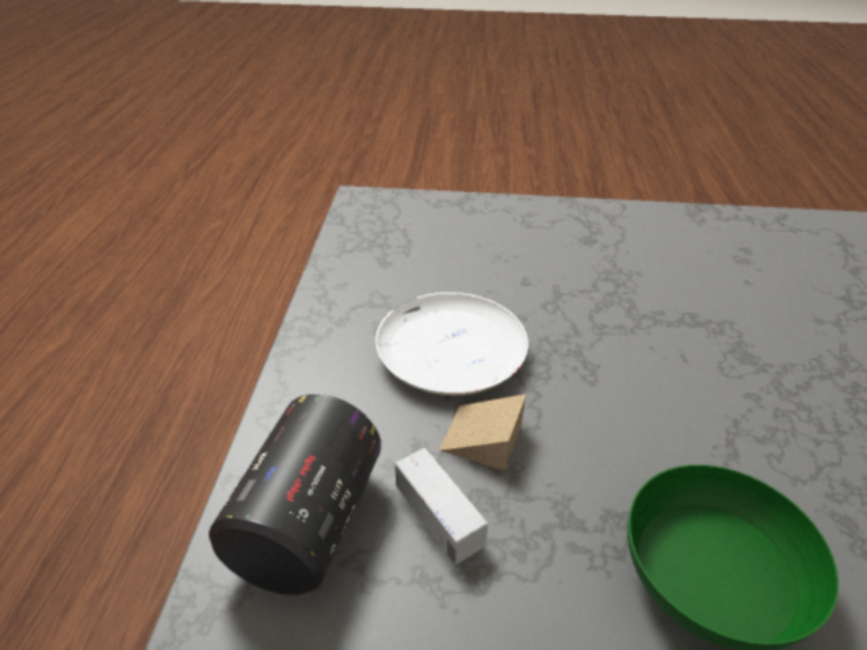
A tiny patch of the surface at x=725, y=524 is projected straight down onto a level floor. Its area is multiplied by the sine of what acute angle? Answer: 90 deg.
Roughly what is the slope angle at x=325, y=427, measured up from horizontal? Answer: 15 deg.
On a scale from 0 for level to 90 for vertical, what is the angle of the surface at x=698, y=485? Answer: 67 deg.
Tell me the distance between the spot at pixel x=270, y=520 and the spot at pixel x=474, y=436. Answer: 17.5 centimeters.
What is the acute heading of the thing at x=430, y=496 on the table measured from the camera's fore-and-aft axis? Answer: 34 deg.
